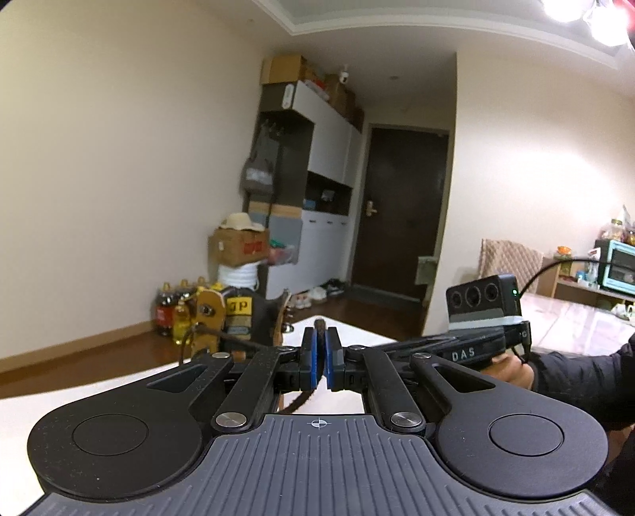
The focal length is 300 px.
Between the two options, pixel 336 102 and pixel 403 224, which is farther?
pixel 403 224

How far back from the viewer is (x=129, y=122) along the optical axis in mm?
1328

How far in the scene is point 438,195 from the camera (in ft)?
11.007

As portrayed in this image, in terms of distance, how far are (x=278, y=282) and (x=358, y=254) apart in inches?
63.62

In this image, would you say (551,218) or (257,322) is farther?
(551,218)

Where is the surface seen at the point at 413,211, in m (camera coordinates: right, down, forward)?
(1.167, -0.639, 3.512)

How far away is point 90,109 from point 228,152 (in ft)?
3.862

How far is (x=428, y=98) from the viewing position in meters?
2.765

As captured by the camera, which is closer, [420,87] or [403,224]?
[420,87]

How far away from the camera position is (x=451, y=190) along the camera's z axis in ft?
6.129

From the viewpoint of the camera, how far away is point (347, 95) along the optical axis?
116.57 inches

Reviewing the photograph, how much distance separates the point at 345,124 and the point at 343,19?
4.794 ft

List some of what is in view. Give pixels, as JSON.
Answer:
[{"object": "dark brown braided shoelace", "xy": [319, 322]}]

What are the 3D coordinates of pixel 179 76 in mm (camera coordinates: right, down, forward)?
(-915, -1225, 1503)

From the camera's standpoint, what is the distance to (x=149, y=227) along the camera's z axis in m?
1.665

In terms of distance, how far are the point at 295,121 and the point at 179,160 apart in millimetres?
1189

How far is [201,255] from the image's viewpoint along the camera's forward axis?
2133 mm

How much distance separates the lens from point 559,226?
59.46 inches
